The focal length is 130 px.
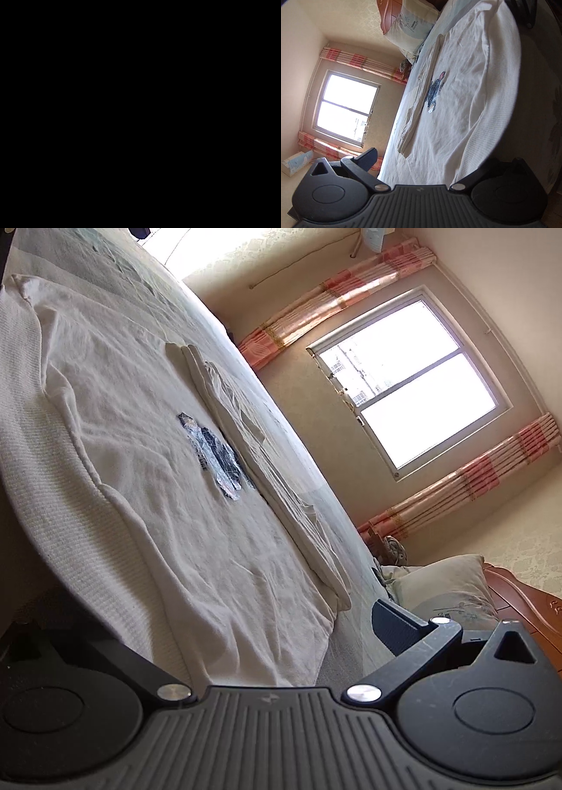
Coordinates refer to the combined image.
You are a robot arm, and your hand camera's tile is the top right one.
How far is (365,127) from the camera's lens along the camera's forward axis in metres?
2.591

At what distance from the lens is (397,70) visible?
2473 mm

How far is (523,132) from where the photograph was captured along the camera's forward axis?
0.084 m

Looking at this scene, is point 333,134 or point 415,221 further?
point 333,134

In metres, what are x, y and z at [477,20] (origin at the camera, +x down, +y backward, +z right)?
(-0.184, -0.175, 0.108)

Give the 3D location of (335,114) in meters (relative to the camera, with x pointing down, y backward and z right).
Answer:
(-0.103, -2.456, -1.876)

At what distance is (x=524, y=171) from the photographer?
0.062 metres

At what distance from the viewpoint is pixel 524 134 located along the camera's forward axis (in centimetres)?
8.3

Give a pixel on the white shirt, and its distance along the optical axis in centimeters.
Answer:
(456, 98), 19.2 centimeters

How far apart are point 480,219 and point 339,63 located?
10.314 feet

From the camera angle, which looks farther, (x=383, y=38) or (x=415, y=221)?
(x=383, y=38)

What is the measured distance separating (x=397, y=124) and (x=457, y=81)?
2.552 ft

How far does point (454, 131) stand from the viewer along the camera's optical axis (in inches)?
6.88

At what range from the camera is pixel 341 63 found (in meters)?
2.192

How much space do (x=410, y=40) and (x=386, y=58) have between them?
65.33 inches

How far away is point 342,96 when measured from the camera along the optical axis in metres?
2.470

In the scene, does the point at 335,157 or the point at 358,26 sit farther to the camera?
the point at 335,157

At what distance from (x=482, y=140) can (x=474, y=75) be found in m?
0.095
